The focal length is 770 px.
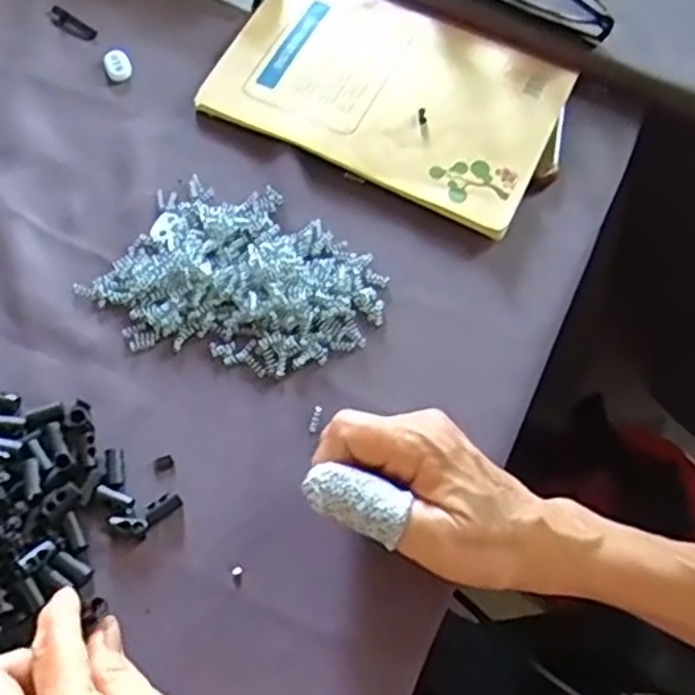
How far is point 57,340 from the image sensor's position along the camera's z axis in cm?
40.8

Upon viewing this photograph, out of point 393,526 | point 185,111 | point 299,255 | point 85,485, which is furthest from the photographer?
point 185,111

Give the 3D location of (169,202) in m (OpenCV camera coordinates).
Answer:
(-0.104, -0.085, 0.447)

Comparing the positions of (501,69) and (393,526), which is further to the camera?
(501,69)

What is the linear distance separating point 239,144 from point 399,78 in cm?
10.9

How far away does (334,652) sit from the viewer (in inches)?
14.04

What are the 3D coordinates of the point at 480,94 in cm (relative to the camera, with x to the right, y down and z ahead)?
(8.4, -16.1, 48.0)

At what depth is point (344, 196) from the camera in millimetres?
455

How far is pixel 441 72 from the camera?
1.583 feet

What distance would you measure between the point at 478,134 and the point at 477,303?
0.363 ft

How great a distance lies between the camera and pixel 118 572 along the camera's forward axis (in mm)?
365

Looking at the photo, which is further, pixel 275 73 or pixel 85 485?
pixel 275 73

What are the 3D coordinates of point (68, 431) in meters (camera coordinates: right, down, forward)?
(-0.139, 0.042, 0.386)

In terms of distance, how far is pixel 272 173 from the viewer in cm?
45.7

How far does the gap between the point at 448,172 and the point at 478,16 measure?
0.13m

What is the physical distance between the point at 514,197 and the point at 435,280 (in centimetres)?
7.1

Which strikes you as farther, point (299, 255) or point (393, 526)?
point (299, 255)

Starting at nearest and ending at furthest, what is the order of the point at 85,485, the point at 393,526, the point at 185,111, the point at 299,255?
the point at 393,526 → the point at 85,485 → the point at 299,255 → the point at 185,111

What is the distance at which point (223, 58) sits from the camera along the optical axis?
0.48 meters

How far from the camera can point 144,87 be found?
18.91 inches

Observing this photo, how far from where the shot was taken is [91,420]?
15.35 inches

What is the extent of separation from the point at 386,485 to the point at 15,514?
176 mm

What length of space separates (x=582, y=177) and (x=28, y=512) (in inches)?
14.48
